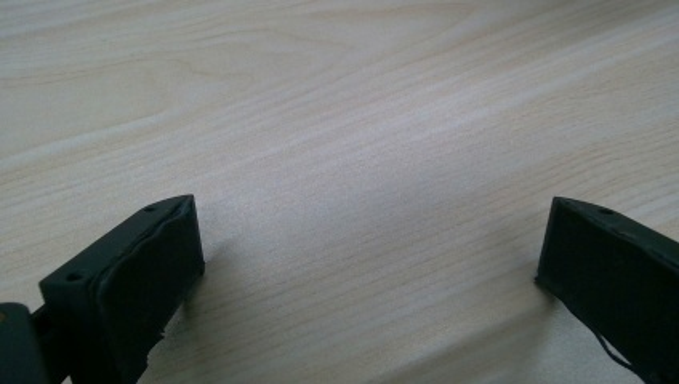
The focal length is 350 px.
Q: For my depth test, please say which of the surface at (167, 237) and the surface at (375, 298) is the farther object. Tell me briefly.
A: The farther one is the surface at (375, 298).
Q: For the log: distance between the surface at (375, 298) and the surface at (378, 60)? Tell me briefly.
A: It's about 8.7cm.
Q: At what distance from the camera does the surface at (494, 101) appear? Tell me briefly.
A: It's 12.2cm away.
Q: Estimate the distance from the camera to the surface at (162, 103). Tell me briefly.
A: Depth: 12.2cm.
Q: i need the depth for the surface at (378, 60)
Tell me briefly.
A: 13.1cm or so.
Q: Compare the depth of the surface at (542, 317) and the surface at (346, 84); which is closer to the camera? Tell me briefly.
A: The surface at (542, 317) is the nearer one.
